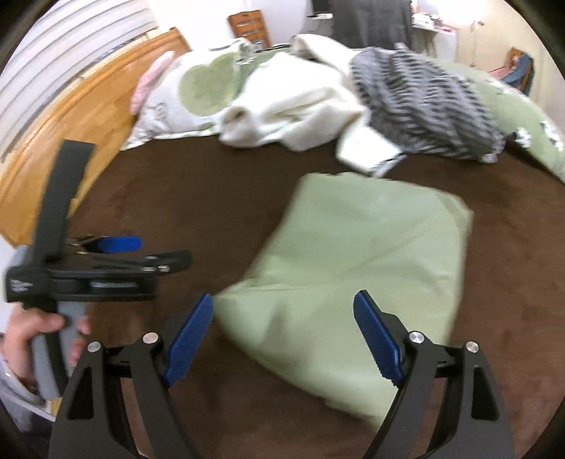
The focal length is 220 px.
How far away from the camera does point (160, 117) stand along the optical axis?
0.660m

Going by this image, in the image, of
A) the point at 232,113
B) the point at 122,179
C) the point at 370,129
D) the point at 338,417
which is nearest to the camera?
the point at 338,417

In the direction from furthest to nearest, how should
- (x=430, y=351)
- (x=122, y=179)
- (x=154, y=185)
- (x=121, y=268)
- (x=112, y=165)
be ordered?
(x=112, y=165) > (x=122, y=179) > (x=154, y=185) > (x=121, y=268) > (x=430, y=351)

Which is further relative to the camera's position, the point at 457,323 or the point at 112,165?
the point at 112,165

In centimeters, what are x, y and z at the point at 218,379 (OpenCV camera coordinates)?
(-9.5, 21.5, 26.5)

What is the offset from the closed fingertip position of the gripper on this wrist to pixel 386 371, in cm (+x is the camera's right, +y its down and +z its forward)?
(4.0, 1.6, -6.4)

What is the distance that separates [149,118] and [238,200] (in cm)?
65.2

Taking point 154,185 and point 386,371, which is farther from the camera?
point 154,185

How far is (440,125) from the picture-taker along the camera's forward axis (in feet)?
1.083

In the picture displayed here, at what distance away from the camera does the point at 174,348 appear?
6.8 cm

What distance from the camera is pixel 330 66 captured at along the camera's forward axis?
0.434 meters

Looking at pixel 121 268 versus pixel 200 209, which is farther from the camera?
pixel 200 209

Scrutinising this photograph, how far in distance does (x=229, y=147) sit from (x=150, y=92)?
0.550 m

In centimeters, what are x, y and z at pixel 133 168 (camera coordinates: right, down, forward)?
(-57.2, -25.9, 66.7)

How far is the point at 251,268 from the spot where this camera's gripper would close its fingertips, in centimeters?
23.5

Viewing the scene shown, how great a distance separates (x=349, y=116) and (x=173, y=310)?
0.506 metres

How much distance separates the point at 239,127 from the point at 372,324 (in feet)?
1.702

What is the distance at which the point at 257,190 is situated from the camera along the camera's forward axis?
45.0cm

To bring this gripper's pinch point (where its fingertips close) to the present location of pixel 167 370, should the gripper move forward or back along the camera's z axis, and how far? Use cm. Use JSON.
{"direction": "back", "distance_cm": 7.0}

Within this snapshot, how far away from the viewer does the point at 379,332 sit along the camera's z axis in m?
0.080

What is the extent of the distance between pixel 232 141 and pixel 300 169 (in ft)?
0.687

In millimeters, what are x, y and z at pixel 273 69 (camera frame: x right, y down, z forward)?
(-25, -494, 505)

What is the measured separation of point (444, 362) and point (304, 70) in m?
0.632

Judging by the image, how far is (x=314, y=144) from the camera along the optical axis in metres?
0.464

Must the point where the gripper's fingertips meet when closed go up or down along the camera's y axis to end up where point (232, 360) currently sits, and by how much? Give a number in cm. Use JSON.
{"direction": "down", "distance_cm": 14.8}

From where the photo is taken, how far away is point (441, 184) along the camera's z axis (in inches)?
14.07

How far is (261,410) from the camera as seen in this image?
9.02 inches
